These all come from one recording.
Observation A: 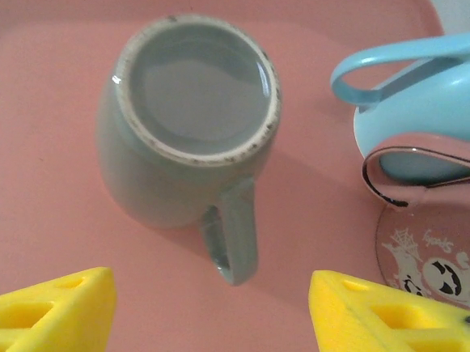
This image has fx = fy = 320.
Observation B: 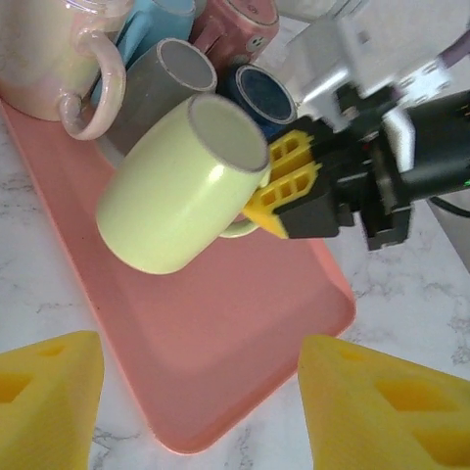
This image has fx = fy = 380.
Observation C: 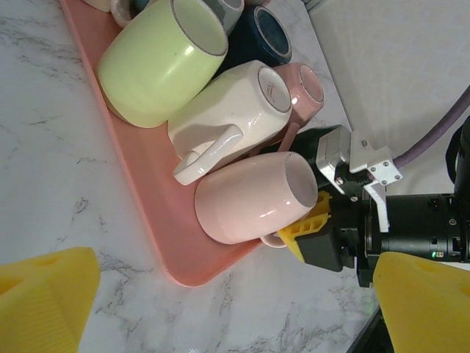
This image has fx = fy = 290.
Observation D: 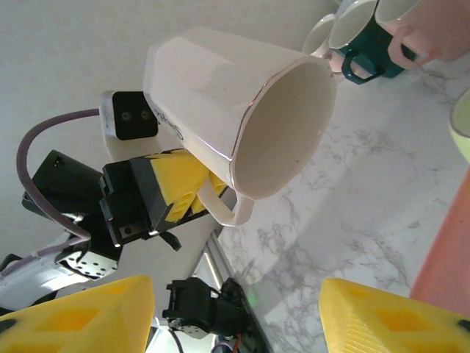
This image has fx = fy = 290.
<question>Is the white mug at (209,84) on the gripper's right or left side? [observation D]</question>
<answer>Left</answer>
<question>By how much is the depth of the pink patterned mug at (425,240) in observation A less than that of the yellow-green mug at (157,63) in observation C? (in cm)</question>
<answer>4.2 cm</answer>
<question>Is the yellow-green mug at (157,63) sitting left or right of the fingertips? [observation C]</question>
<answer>Left</answer>
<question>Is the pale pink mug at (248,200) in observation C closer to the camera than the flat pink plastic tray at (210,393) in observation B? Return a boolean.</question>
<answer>True</answer>
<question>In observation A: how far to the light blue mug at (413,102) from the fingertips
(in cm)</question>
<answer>16.2 cm</answer>
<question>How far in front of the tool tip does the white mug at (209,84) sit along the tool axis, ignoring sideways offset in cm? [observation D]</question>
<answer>8.4 cm</answer>
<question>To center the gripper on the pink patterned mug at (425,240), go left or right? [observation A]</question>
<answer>Right</answer>
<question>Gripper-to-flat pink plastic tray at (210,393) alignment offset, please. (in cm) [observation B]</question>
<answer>Right by 0.6 cm; down by 17.9 cm</answer>
